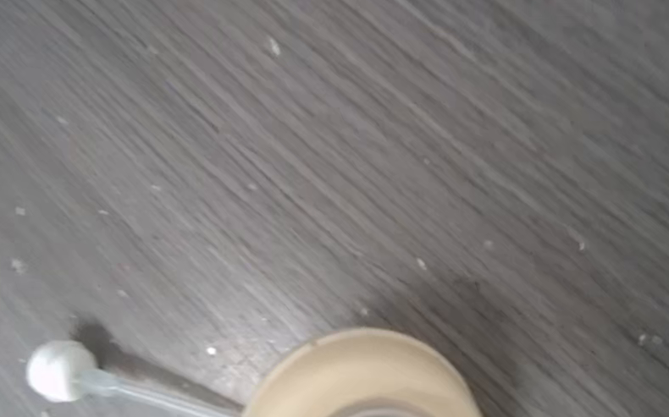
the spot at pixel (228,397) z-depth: 167 mm.
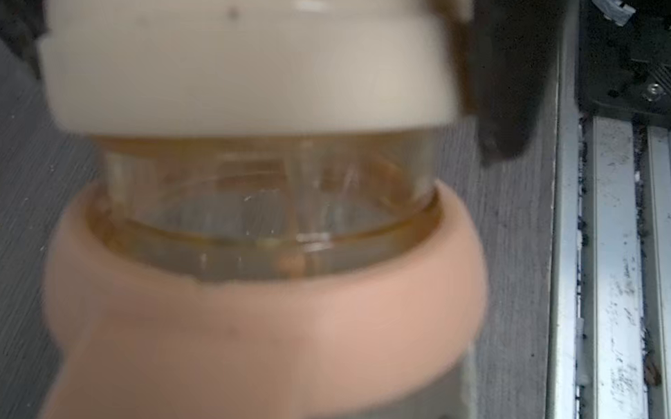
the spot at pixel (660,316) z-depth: 272 mm.
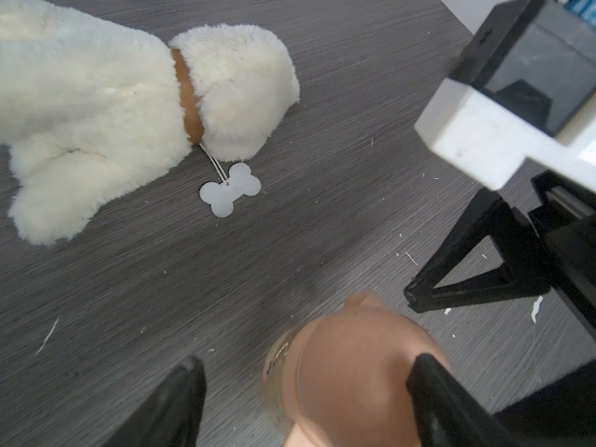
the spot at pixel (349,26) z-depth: 423 mm.
